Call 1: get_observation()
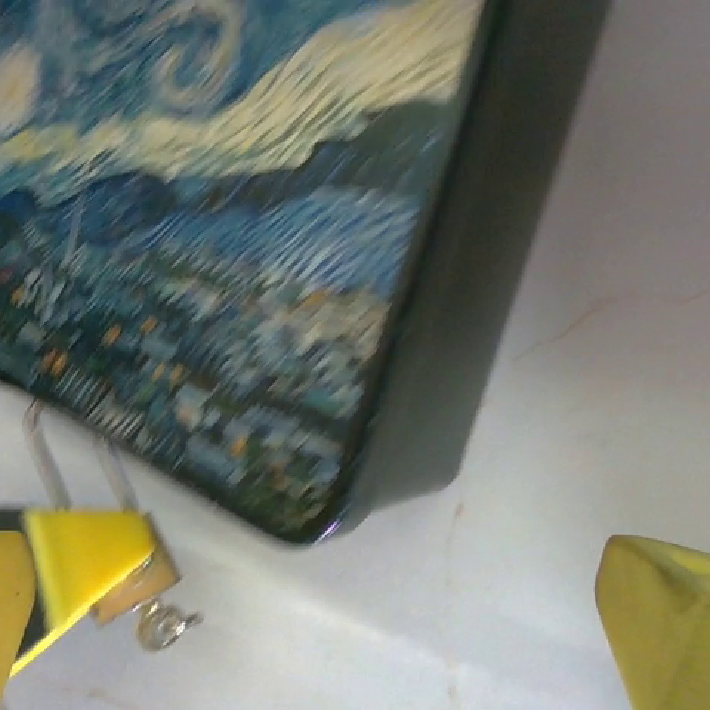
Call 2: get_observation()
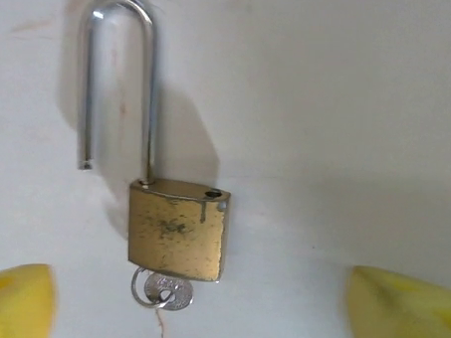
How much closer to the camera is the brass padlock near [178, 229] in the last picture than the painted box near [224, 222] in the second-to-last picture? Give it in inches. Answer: 0.9 inches
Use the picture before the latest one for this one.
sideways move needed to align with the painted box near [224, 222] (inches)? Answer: left: 0.8 inches
